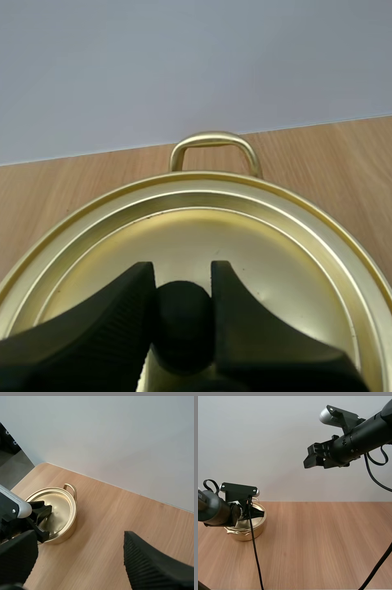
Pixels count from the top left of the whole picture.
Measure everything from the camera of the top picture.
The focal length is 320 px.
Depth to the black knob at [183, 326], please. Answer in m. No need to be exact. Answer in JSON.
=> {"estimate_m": 0.10}
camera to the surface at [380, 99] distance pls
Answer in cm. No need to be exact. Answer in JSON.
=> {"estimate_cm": 28}
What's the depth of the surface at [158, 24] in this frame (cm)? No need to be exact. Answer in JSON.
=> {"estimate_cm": 24}
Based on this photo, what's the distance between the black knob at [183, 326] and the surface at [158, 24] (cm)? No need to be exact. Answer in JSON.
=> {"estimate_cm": 22}
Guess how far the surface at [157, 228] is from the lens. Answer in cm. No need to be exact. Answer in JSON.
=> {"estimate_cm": 17}
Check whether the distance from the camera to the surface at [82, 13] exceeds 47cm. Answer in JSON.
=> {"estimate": false}
